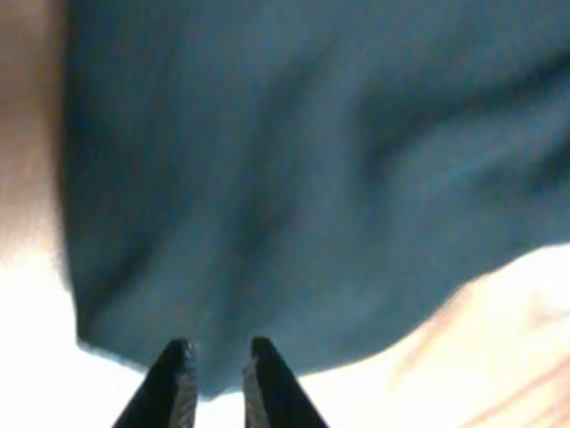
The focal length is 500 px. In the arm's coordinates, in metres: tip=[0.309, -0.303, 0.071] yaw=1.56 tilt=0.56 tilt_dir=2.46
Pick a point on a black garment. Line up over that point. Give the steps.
Black garment: pixel (382, 103)
Where the gripper would land: (124, 278)
Gap right in the picture ≈ 0.103 m
Gap up in the picture ≈ 0.065 m
Picture right, in the arm's axes = (cos(yaw), sin(yaw)) = (cos(1.56), sin(1.56)) = (0.011, 1.000)
Picture up, in the arm's axes = (-sin(yaw), cos(yaw)) = (-1.000, 0.011)
Move = gap right · picture right + gap up · picture up = 0.103 · (0.011, 1.000) + 0.065 · (-1.000, 0.011) = (-0.064, 0.104) m
New position = tip + move = (0.309, -0.303) + (-0.064, 0.104) = (0.245, -0.199) m
Length of the move = √((-0.064)² + 0.104²) = 0.122 m
Lined up already (within 0.02 m)? 0.122 ≥ 0.02, so no
